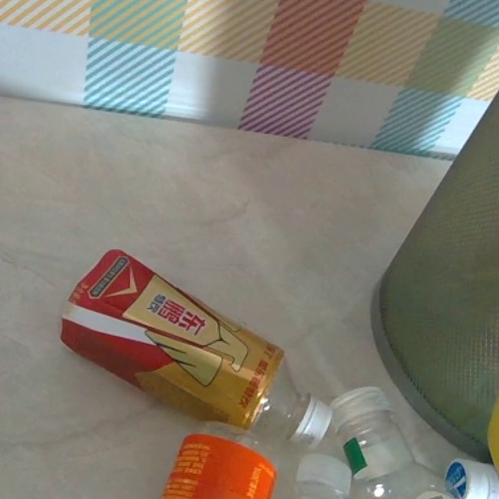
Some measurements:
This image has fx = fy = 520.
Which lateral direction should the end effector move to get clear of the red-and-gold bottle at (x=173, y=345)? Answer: Right
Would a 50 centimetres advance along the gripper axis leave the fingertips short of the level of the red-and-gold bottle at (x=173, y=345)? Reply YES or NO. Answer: NO
